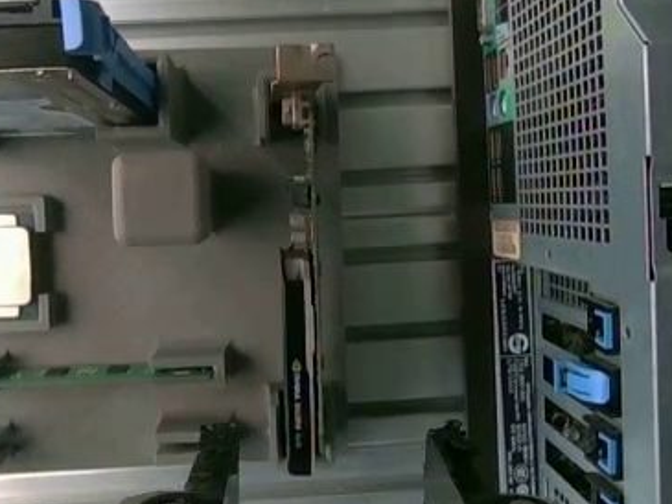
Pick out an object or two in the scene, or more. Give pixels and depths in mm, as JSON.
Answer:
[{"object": "slim green memory stick", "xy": [74, 372], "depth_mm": 344}, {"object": "grey holder", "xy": [85, 309], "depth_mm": 358}, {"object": "gpu", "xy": [299, 348], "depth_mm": 292}, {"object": "computer case", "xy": [599, 144], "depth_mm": 238}]

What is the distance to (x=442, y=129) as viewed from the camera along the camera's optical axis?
371mm

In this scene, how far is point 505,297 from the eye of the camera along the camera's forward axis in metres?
0.363

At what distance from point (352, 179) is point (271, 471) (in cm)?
15.6

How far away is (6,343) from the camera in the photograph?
0.354 meters

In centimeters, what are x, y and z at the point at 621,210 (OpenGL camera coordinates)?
(8.7, 1.3, -22.5)

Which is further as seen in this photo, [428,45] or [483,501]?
[428,45]

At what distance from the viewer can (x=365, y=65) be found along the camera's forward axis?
36.7 cm

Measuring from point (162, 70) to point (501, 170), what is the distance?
16.0cm

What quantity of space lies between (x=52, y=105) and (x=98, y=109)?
2.0 centimetres

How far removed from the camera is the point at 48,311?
343 millimetres

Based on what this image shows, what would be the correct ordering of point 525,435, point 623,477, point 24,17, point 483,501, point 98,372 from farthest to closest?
1. point 525,435
2. point 98,372
3. point 623,477
4. point 24,17
5. point 483,501

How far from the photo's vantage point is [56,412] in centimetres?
36.0

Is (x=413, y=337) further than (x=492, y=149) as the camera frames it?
Yes

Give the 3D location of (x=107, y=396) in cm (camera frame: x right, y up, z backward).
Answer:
(-11.5, -7.3, -36.1)

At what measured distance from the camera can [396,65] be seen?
36.8 cm

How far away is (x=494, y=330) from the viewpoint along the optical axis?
364mm

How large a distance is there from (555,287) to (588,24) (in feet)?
0.449
